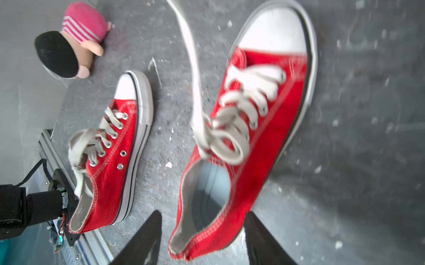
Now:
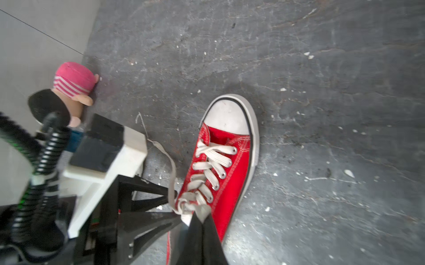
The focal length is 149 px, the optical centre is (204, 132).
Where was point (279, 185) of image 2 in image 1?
[340, 139]
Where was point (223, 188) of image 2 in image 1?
[263, 129]
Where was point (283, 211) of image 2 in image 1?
[344, 173]
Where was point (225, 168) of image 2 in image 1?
[268, 100]
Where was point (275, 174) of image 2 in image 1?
[335, 122]
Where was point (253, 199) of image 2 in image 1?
[297, 156]
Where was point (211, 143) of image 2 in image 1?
[249, 69]
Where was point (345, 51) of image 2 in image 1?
out of view
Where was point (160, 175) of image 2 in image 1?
[172, 127]
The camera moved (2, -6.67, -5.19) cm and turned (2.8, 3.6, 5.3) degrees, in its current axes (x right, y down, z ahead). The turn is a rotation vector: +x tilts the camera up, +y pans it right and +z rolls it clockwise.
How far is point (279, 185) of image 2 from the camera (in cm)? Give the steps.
In image 1: (340, 139)
Lens distortion: small
With the camera's turn undone = (340, 139) rotated by (-2.8, -3.6, -5.3) degrees = (324, 134)
Shift in y = 134 - 185 = -51 px
Pixels from centre = 134 - 132 = 2 px
Depth = (focal length * move down - pixels from centre * move ahead) / shift = (149 * (-6.67) - 2 * (-5.19)) / (-51) = (-993.83 - (-10.38)) / (-51) = -983.45 / (-51) = 19.3 cm
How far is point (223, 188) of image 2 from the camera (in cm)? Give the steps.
In image 1: (263, 129)
Lens distortion: small
With the camera's turn undone = (263, 129) rotated by (-2.8, -3.6, -5.3) degrees = (252, 131)
Shift in y = 131 - 188 = -57 px
Pixels from centre = 131 - 132 = -1 px
Depth = (focal length * move down - pixels from centre * move ahead) / shift = (149 * (-6.67) - (-1) * (-5.19)) / (-57) = (-993.83 - 5.19) / (-57) = -999.02 / (-57) = 17.5 cm
